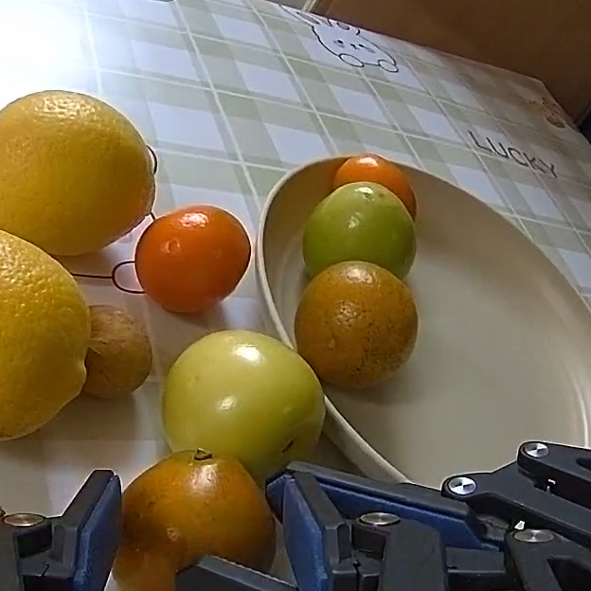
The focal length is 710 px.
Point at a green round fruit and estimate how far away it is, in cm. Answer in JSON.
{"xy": [363, 223], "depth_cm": 26.1}
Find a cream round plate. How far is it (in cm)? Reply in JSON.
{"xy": [510, 363], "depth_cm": 30.8}
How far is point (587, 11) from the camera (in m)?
0.598
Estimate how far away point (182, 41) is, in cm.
39.8
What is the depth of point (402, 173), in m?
0.334
